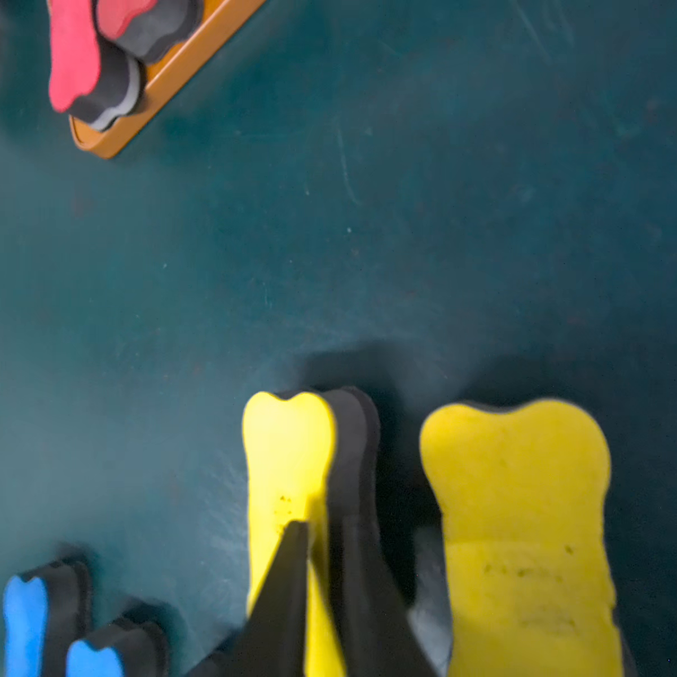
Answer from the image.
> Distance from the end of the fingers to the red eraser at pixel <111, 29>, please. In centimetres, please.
19.0 cm
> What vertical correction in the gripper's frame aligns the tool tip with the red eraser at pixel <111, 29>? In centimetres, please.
up 12.1 cm
